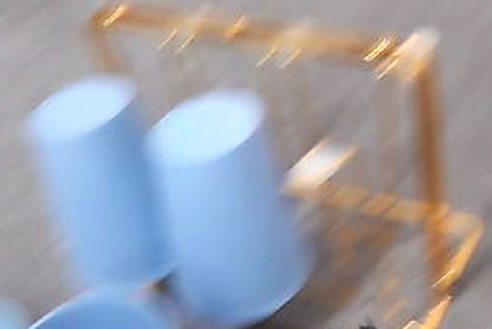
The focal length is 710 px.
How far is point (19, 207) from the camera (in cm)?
59.3
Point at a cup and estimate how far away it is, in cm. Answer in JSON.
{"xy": [242, 252], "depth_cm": 38.3}
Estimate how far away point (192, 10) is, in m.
0.802
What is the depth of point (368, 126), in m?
0.585
